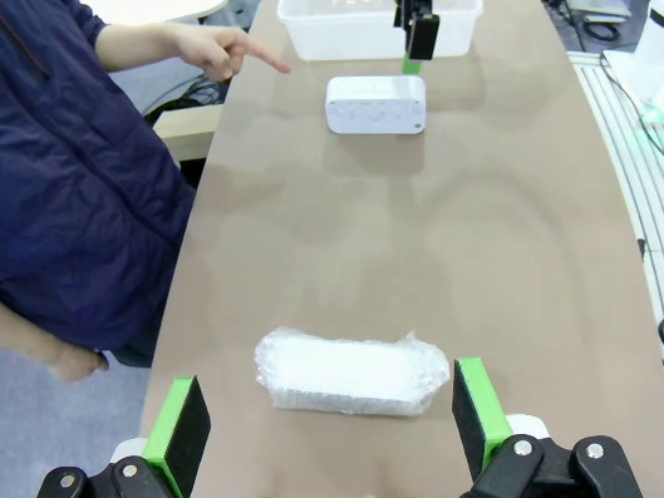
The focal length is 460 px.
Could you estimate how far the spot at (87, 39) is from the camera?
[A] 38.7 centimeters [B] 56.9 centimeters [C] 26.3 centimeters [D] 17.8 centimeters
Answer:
B
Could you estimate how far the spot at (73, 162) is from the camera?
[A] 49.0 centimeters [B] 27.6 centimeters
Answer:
A
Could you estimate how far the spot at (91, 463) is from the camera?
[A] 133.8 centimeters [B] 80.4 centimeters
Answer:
A
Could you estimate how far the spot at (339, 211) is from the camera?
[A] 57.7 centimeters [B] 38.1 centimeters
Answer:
A
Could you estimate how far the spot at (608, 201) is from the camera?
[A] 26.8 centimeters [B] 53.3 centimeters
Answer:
B
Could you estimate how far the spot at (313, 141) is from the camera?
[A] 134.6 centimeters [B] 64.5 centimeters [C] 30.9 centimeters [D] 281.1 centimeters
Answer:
B
